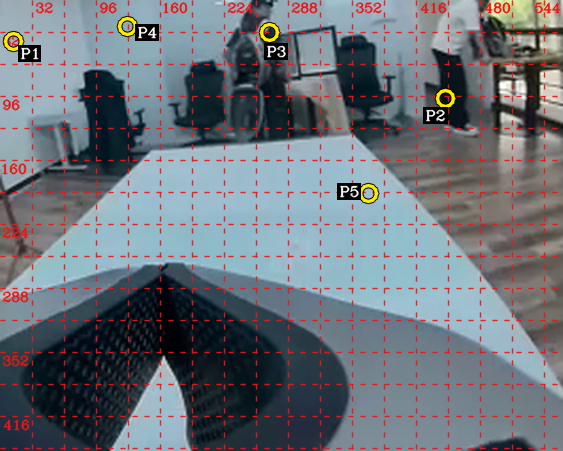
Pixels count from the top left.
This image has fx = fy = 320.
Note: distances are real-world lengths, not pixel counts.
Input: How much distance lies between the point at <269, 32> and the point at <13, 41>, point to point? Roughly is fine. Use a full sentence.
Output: The Euclidean distance from the point at <269, 32> to the point at <13, 41> measures 8 feet.
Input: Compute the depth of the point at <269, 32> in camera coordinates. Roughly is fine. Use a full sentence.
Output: Relative to the camera, the point at <269, 32> sits at a depth of 7 feet.
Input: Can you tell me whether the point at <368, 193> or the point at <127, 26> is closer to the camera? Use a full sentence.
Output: From the camera's viewpoint, the closer of the point at <368, 193> and the point at <127, 26> is the point at <368, 193>.
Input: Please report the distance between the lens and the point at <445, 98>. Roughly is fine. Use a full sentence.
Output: In camera coordinates, the point at <445, 98> has a depth of 10 feet.
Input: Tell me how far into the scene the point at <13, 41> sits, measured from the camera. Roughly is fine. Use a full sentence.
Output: The depth of the point at <13, 41> is 7 feet.
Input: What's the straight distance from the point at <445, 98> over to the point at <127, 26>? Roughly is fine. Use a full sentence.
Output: The segment joining the point at <445, 98> and the point at <127, 26> has a length of 12 feet.
